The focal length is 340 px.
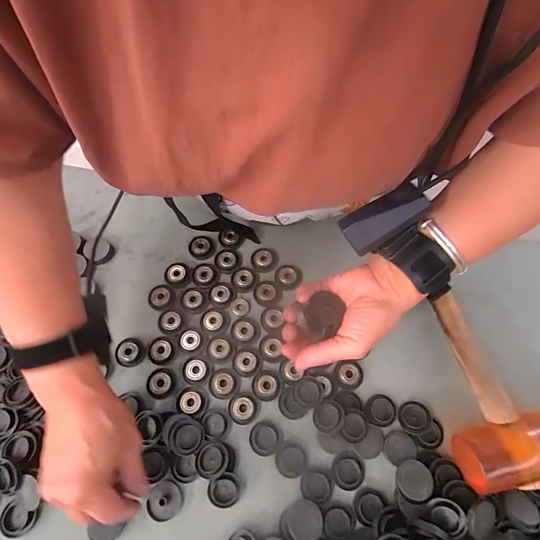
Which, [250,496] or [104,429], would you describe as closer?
[104,429]

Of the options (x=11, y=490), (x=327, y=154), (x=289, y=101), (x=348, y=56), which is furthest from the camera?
(x=11, y=490)

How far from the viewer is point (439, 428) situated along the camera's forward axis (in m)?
0.363

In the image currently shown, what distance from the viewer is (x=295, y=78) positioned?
181mm

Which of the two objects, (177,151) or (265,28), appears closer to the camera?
(265,28)

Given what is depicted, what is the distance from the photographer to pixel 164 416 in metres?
0.363

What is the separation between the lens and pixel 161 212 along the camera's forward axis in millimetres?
477

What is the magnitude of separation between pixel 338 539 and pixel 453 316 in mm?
254

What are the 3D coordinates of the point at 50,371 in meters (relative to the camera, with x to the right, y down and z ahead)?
(-0.165, 0.076, 0.256)

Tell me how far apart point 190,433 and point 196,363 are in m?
0.071

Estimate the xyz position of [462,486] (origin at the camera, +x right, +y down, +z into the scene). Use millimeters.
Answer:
(182, 205, 325)

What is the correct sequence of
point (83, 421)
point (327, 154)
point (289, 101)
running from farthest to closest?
point (83, 421) > point (327, 154) > point (289, 101)

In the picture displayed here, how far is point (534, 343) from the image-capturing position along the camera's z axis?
41.4 centimetres

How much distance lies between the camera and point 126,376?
1.244 ft

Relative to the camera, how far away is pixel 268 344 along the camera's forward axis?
0.391 metres

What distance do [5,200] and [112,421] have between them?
0.180 metres

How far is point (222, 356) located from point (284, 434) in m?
0.106

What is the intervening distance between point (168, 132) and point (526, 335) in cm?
45.8

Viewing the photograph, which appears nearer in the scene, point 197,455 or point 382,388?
point 197,455

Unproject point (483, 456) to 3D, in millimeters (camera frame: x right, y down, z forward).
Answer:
(192, 168, 308)

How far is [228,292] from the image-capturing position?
0.415 metres

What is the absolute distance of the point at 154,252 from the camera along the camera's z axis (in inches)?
17.72

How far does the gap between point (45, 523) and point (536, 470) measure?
460mm
